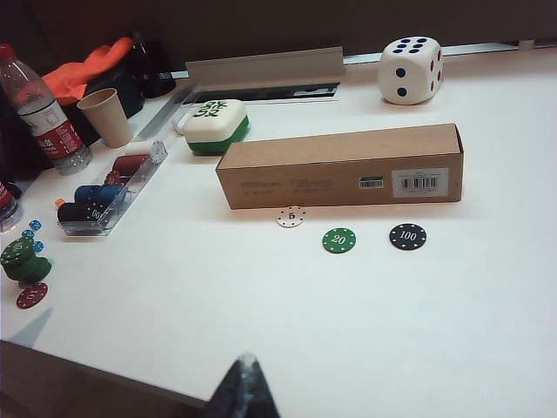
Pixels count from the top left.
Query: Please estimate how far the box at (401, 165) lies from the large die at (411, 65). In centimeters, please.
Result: 23.9
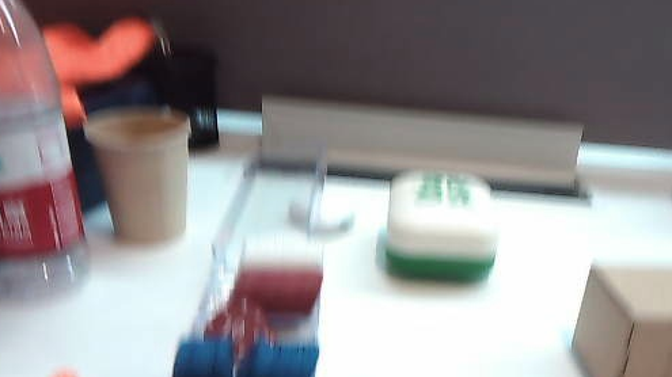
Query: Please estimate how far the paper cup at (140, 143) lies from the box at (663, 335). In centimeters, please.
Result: 37.7
